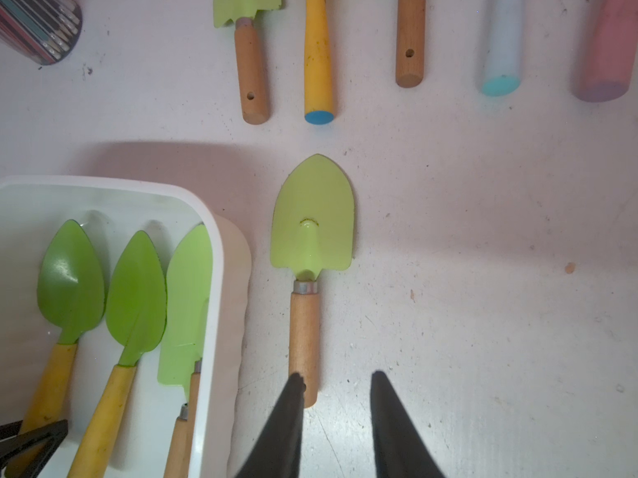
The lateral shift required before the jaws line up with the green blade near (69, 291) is 10 inches to the left.
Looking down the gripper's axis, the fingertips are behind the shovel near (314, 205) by 6 inches.
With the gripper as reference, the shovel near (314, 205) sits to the left.
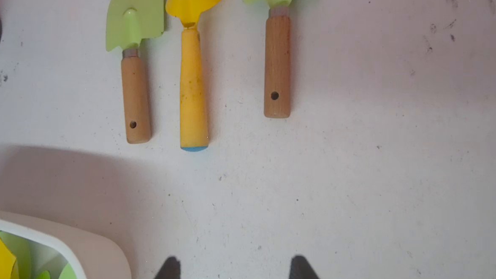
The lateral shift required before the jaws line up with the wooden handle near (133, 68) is 4 inches to the left.
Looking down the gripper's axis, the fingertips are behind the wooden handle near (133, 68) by 8 inches.
